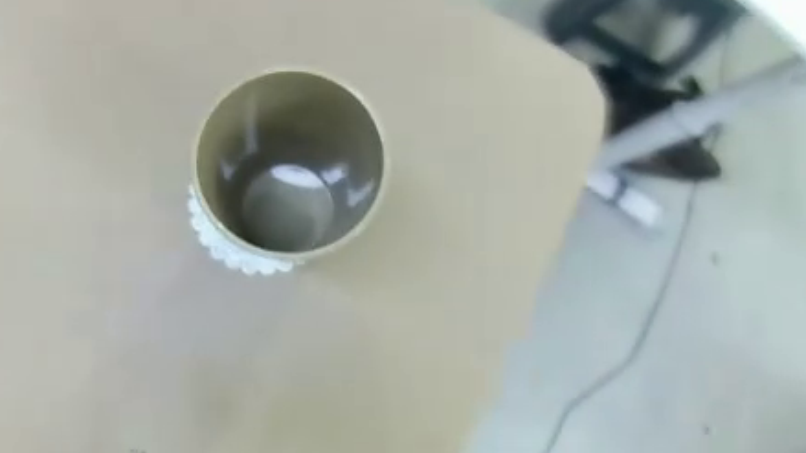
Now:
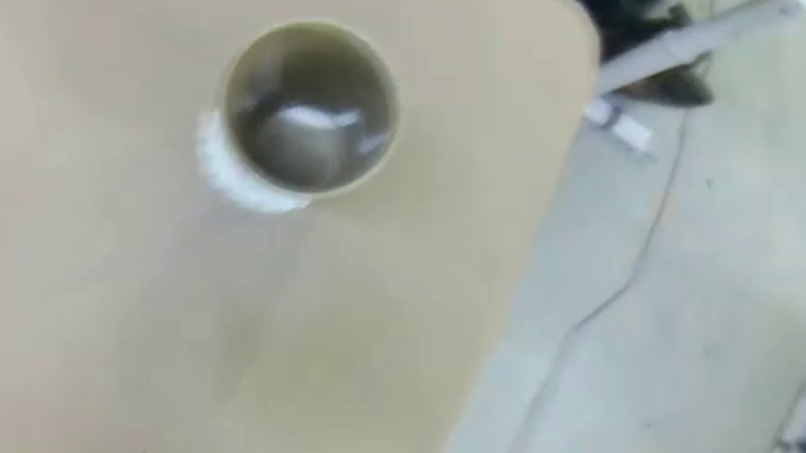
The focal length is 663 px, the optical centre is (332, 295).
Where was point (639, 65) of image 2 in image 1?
[649, 137]
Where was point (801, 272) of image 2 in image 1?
[804, 348]
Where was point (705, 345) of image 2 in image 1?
[705, 422]
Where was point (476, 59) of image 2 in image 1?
[479, 123]
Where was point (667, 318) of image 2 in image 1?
[667, 394]
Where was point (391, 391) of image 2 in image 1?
out of view
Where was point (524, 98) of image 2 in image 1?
[528, 164]
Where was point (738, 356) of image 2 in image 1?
[739, 434]
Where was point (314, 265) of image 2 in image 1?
[301, 332]
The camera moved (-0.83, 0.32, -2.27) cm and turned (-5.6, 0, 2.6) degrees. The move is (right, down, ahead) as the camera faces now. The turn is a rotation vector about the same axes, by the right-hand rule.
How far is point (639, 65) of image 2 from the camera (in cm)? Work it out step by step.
Match in image 1: (649, 137)
Lens distortion: too large to triangulate
Depth ≈ 98.4 cm
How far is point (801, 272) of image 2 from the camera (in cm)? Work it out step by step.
Match in image 1: (804, 348)
Lens distortion: too large to triangulate
Depth ≈ 141.4 cm
